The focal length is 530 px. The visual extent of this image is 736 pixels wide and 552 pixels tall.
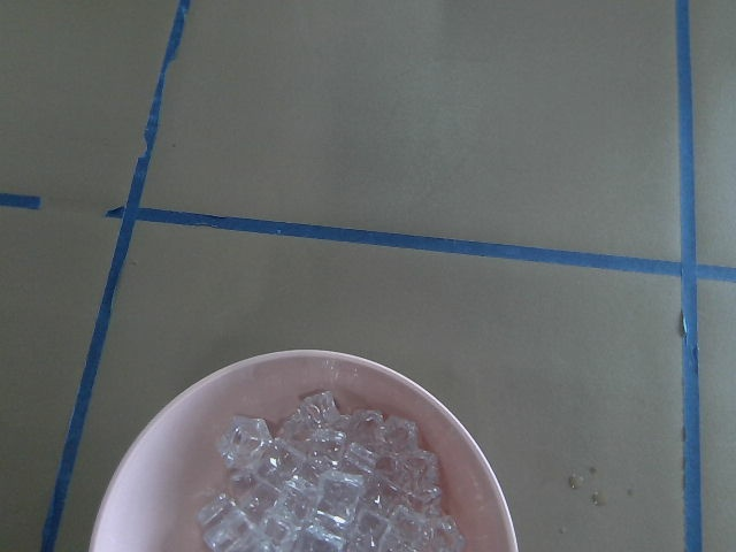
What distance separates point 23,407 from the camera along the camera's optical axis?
0.368 m

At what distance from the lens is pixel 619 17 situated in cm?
42.1

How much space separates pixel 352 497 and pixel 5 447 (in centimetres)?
24.6

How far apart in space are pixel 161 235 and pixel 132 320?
0.065 meters

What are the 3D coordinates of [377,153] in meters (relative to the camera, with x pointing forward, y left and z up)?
(0.402, -0.006, 0.091)

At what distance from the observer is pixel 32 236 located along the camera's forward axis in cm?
39.8

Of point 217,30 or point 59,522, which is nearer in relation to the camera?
point 59,522

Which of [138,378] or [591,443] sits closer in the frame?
[591,443]

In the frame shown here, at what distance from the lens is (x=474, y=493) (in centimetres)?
27.7

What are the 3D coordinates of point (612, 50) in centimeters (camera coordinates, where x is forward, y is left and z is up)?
(41.5, -19.0, 17.5)

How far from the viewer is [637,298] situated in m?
0.368

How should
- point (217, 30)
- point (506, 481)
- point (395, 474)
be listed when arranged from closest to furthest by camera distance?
point (395, 474)
point (506, 481)
point (217, 30)

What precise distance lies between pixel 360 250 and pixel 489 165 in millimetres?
115

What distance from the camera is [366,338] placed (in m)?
0.369

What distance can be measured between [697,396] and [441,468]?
0.601 ft

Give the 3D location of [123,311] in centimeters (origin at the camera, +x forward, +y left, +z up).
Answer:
(38.1, 17.6, -2.6)

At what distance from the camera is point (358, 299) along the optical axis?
0.375 meters

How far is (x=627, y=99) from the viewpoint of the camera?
1.324 ft

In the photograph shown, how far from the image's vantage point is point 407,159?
400mm

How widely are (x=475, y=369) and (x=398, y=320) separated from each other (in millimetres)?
62

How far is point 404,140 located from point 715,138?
0.758 feet

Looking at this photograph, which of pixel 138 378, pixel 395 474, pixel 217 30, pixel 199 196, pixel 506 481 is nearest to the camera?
pixel 395 474

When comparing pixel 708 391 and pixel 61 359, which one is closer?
pixel 708 391
